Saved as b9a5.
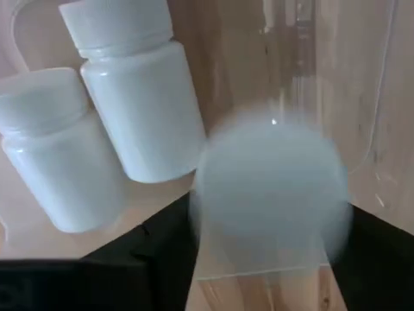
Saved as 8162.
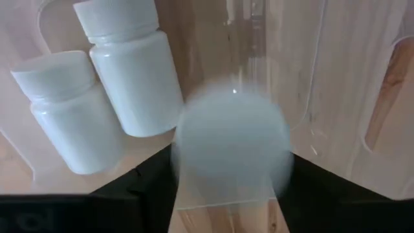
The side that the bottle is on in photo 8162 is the left.
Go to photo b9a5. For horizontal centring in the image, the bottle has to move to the right.
